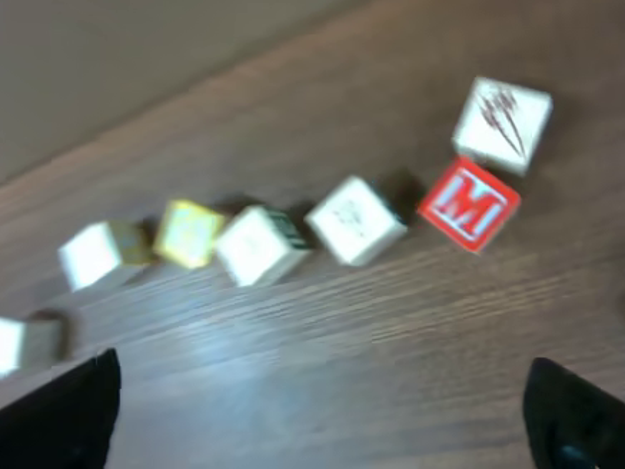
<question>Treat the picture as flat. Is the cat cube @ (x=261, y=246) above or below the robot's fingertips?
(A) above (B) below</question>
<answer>A</answer>
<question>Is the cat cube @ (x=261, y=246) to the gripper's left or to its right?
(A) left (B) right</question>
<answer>A</answer>
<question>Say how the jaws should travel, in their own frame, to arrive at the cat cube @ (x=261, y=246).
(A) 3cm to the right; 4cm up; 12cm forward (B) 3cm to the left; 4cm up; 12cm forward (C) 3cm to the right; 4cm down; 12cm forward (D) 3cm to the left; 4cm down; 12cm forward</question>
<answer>D</answer>
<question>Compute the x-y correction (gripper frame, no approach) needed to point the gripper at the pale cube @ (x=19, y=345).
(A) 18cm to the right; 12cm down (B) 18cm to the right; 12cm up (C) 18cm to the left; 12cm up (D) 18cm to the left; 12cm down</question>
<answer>D</answer>
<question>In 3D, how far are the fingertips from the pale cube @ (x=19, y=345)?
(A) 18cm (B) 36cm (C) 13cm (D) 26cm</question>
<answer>D</answer>
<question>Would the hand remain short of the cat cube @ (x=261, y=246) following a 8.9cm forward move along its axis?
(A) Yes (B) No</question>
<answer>A</answer>
